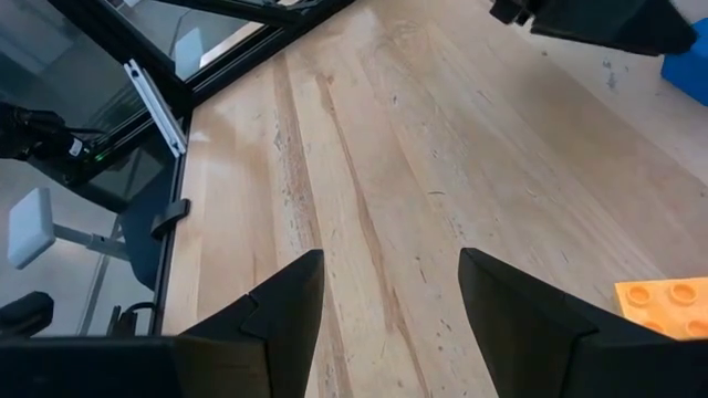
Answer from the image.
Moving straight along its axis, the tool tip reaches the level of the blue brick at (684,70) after 13.6 cm.
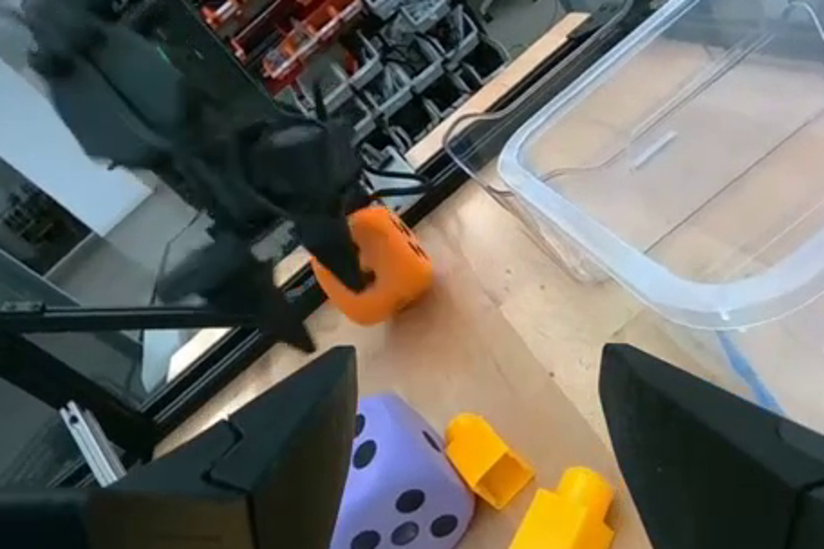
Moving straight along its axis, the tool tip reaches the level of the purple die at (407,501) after 15.5 cm.
